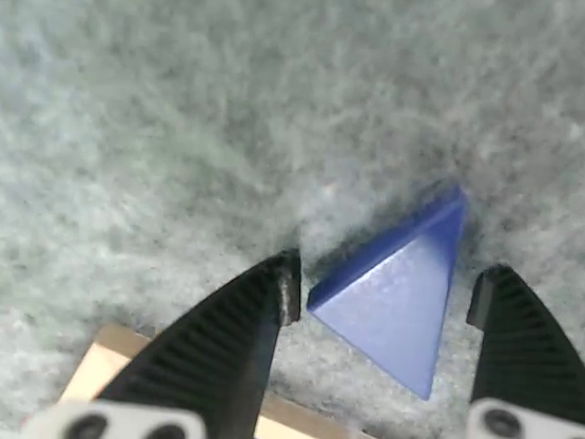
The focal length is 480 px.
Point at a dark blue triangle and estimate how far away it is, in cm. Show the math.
Pixel: (403, 318)
Edge pixels: (331, 271), (448, 294)
Apparent size = √((448 - 331)² + (294 - 271)²) = 119 px
Physical size ≈ 2.9 cm
Distance from the camera = focal length · physical size / apparent size = 480 · 2.9 / 119 = 11.7 cm
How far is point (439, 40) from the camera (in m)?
0.093
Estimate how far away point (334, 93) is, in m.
0.099
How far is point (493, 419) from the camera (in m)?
0.074
